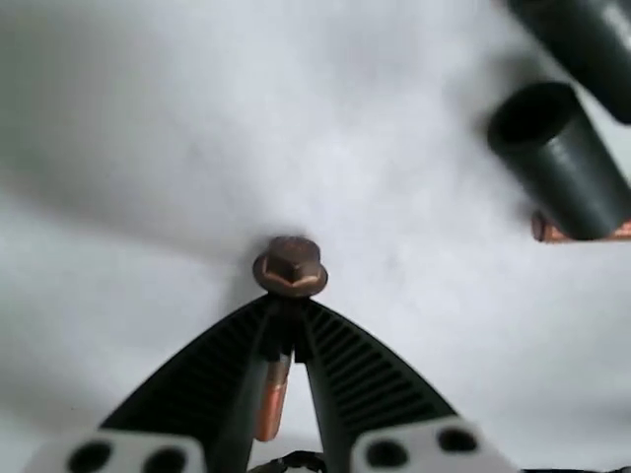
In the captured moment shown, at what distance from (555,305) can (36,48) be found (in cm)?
14.9

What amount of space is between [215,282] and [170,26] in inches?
2.73

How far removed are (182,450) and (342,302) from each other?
71mm

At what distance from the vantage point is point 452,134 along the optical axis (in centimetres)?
9.3

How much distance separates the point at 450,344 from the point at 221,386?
0.092m

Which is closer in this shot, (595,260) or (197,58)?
(197,58)

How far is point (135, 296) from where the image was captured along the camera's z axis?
0.419 feet

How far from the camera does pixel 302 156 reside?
0.095 meters

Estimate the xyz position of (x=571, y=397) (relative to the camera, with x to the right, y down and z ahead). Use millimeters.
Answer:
(111, 70, 195)

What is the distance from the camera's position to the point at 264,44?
7.8cm

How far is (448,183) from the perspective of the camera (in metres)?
0.103

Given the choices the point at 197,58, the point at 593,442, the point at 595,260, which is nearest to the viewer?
the point at 197,58

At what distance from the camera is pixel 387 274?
12.5 cm

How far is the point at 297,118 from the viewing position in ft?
0.291

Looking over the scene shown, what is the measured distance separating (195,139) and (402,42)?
0.044 m

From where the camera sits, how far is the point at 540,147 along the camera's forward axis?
0.081m

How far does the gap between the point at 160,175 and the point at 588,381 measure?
0.184 meters

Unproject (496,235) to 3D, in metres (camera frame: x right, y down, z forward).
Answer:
(0.047, -0.001, 0.116)

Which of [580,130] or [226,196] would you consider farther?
[226,196]

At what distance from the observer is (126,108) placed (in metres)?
0.086

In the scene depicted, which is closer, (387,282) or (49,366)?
(387,282)

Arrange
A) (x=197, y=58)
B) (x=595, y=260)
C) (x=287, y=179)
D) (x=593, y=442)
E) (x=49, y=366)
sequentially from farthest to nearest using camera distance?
(x=593, y=442), (x=49, y=366), (x=595, y=260), (x=287, y=179), (x=197, y=58)

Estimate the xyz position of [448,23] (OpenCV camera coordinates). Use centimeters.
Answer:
(2.3, -3.7, 7.7)
